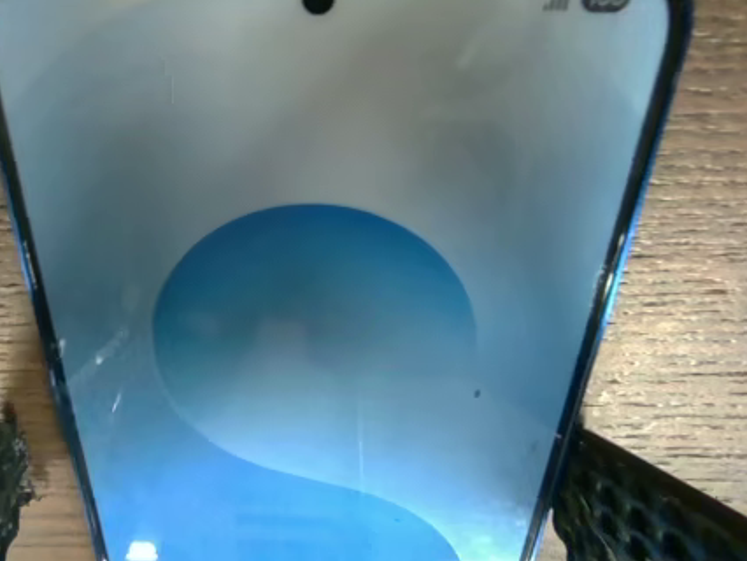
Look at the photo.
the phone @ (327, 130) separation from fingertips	0.057 m.
